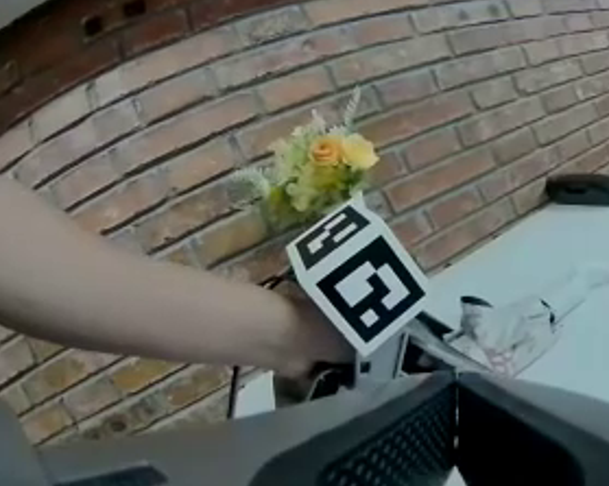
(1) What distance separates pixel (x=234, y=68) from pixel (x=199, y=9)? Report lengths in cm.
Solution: About 11.8 centimetres.
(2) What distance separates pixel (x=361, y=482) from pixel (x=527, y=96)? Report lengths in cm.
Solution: About 71.7 centimetres.
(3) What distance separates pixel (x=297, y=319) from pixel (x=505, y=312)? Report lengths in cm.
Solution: About 18.3 centimetres.
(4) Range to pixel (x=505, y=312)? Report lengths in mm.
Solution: About 261 millimetres.
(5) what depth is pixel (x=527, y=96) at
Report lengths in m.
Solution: About 0.524 metres.
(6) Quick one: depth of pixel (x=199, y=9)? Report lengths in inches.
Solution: About 19.3 inches.
